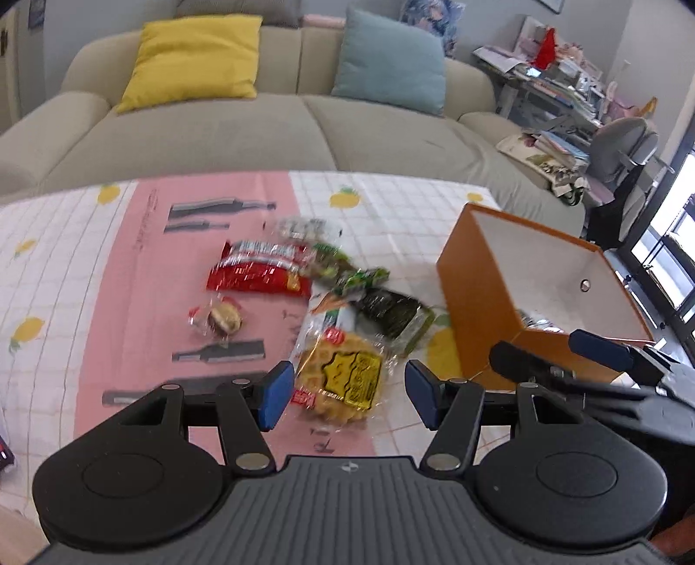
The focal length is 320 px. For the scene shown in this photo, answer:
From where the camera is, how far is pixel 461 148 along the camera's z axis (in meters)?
0.885

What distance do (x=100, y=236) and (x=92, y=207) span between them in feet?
0.333

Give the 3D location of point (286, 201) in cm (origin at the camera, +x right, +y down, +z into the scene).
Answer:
(-10.7, -15.1, 52.0)

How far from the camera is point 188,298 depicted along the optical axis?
0.347 meters

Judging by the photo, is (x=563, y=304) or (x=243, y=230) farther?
(x=563, y=304)

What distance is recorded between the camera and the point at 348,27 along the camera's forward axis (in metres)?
0.930

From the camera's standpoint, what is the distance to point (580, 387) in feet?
0.351

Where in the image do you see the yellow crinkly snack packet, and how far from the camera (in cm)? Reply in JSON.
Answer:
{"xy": [340, 379], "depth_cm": 28.7}

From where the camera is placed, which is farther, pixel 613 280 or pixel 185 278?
pixel 613 280

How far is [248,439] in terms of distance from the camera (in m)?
0.068

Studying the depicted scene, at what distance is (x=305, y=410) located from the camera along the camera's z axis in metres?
0.291

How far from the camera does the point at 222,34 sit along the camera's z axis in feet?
2.486

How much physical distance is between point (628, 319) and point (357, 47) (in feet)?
3.871

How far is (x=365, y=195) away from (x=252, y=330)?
358mm

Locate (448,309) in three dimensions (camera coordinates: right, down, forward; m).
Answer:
(0.133, 0.024, 0.423)

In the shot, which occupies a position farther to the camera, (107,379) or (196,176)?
(196,176)

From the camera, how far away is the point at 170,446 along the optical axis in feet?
0.195

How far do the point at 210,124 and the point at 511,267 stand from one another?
2.412 feet
